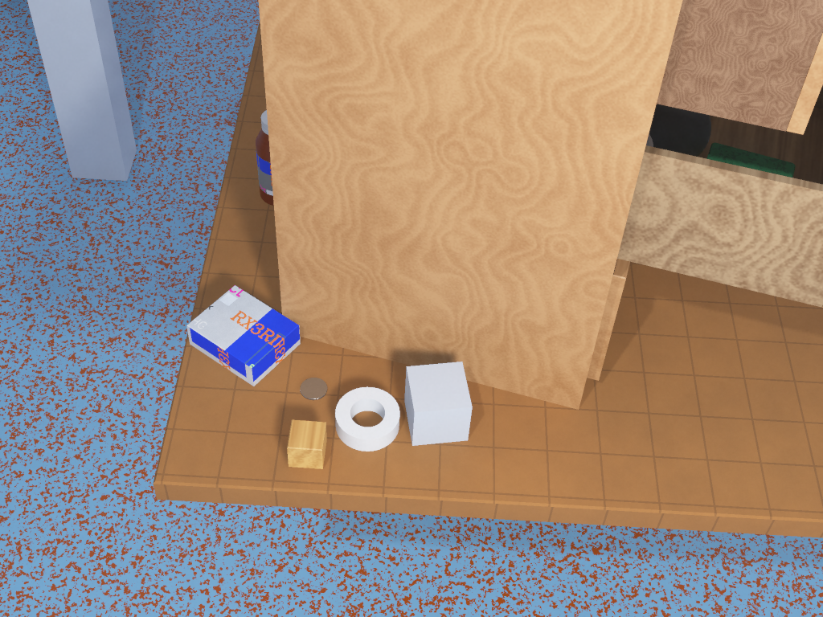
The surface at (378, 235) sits 966 millimetres from the camera.
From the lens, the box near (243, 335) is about 1064 millimetres away.
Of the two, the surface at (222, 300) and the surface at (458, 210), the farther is the surface at (222, 300).
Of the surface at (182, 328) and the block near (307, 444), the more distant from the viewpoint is the surface at (182, 328).
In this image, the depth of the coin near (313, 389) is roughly 1059 millimetres.
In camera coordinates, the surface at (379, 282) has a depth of 1010 millimetres.
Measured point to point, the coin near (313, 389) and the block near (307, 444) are 88 millimetres apart.
